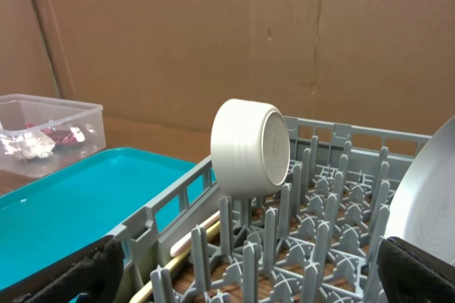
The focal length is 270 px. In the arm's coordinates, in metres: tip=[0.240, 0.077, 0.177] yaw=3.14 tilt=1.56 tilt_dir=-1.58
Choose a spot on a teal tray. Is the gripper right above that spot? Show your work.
Teal tray: at (55, 215)
Where the gripper would land: below the picture
Error right in the picture ≈ -0.290 m
Error up in the picture ≈ 0.254 m
Picture right, in the arm's axes = (cos(yaw), sin(yaw)) = (cos(3.14), sin(3.14)) = (-1.000, 0.002)
Picture up, in the arm's axes = (-sin(yaw), cos(yaw)) = (-0.002, -1.000)
Move = error right × picture right + error up × picture up = -0.290 × (-1.000, 0.002) + 0.254 × (-0.002, -1.000) = (0.289, -0.255) m
Target = tip + move = (0.240, 0.077) + (0.289, -0.255) = (0.529, -0.178) m
Length of the move = √(0.289² + (-0.255)²) = 0.385 m
Lined up (within 0.02 m)? 0.385 ≥ 0.02, so no
